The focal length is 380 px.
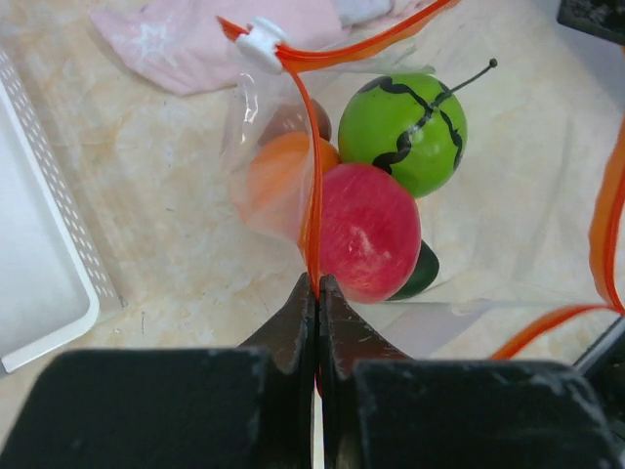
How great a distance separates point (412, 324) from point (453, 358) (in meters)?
0.052

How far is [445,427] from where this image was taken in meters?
0.030

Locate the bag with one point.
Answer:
(256, 117)

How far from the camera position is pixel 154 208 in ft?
1.163

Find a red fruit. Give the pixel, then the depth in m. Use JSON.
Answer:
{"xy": [369, 232], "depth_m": 0.196}

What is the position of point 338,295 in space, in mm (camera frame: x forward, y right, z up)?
(120, 7, -19)

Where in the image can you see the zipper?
(316,182)

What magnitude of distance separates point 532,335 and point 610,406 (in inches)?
3.69

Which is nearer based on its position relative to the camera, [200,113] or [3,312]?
[3,312]

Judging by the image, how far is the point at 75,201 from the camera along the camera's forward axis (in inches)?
13.52

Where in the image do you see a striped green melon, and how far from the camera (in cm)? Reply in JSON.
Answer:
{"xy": [402, 132], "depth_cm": 21.6}

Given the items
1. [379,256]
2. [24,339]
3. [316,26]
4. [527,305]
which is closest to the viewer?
[379,256]

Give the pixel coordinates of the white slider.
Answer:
[263, 44]

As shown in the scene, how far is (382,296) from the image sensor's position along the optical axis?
209 millimetres

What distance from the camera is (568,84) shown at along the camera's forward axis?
1.542 feet

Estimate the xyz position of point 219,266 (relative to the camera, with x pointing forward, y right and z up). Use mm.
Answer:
(353, -91, -29)

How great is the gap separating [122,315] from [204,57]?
24.7 cm

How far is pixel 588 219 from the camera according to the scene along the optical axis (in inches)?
17.02

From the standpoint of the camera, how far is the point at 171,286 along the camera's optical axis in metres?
0.343

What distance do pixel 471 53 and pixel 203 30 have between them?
0.310 metres

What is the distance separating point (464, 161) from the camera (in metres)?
0.421
